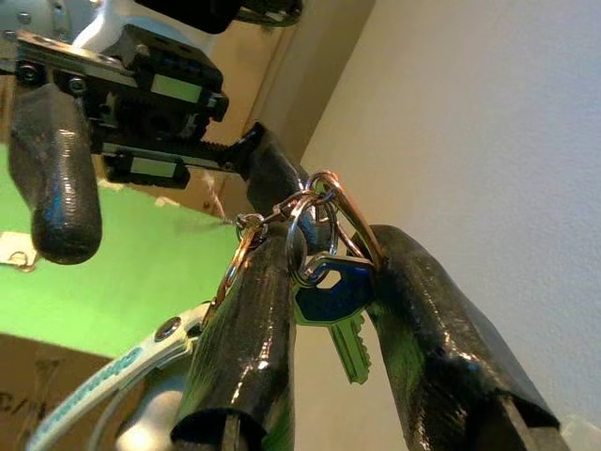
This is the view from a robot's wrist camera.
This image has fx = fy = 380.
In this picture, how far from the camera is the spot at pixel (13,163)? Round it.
about 11 centimetres
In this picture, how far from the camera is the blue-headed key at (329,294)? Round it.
about 9 centimetres
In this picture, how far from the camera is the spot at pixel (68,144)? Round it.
about 10 centimetres
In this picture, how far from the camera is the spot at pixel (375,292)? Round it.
about 9 centimetres
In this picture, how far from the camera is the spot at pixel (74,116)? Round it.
about 11 centimetres
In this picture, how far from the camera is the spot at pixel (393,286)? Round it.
about 8 centimetres
